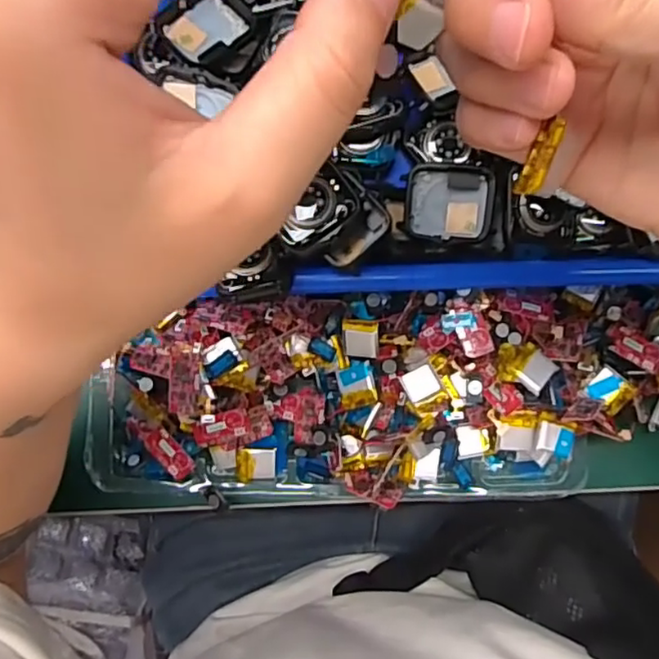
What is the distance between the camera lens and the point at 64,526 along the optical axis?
33.36 inches

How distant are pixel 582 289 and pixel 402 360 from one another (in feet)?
0.33

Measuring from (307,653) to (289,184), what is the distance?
264 millimetres

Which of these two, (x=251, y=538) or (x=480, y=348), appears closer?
(x=480, y=348)

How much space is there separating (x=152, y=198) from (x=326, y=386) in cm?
21.3

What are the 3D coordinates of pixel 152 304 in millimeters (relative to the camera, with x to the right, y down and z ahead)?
(-40, -5, 142)

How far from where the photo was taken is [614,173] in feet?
0.59

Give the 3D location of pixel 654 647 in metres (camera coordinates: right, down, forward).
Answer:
(0.214, 0.209, 0.379)

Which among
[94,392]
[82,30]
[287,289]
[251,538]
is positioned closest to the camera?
[82,30]

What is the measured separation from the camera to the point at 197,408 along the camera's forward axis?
0.30 meters

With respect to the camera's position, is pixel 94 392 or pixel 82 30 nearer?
pixel 82 30

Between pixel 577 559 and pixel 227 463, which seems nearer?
pixel 227 463

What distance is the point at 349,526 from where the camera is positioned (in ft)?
1.69

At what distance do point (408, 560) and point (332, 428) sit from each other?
179 mm

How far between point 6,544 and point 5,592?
0.081 feet

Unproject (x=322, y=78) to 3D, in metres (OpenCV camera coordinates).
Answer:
(-0.001, -0.045, 0.119)

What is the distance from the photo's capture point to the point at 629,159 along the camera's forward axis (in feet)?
0.58

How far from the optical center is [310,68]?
11.8 cm

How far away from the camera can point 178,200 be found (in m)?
0.12

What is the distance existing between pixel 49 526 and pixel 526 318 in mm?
776

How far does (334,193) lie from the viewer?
11.48 inches

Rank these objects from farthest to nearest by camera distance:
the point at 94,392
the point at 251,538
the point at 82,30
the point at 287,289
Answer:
the point at 251,538 > the point at 94,392 > the point at 287,289 > the point at 82,30

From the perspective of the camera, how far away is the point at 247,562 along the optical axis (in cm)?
50.1
